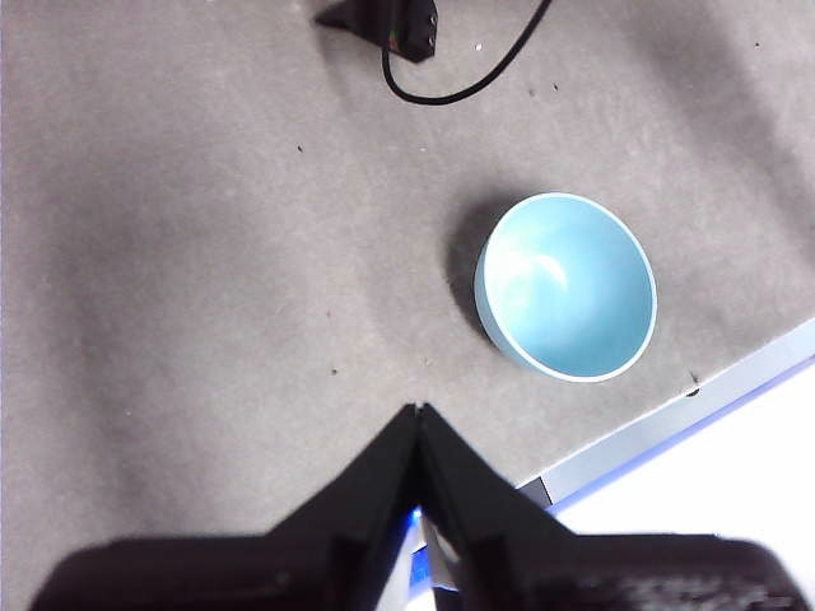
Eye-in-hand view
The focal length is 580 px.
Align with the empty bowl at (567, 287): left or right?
Right
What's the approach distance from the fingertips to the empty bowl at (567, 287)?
28.0 cm
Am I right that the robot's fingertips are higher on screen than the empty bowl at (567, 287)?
No
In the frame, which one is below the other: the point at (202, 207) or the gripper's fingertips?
The gripper's fingertips
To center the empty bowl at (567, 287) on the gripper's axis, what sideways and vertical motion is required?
Right 10.4 cm / down 5.8 cm
